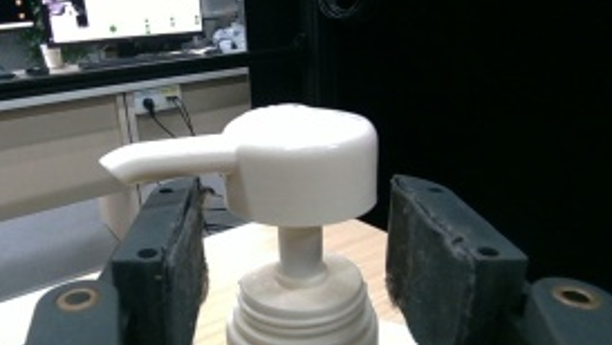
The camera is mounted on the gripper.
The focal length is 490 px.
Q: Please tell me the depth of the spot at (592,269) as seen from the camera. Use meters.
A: The depth is 1.083 meters.
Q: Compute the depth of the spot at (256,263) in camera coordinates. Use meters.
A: The camera is 0.554 meters from the spot at (256,263).
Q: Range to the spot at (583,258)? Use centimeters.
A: Approximately 109.2 centimeters.
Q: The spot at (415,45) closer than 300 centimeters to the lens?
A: yes
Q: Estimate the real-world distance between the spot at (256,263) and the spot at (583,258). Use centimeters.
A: About 84.6 centimeters.
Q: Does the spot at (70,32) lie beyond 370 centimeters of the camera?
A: no
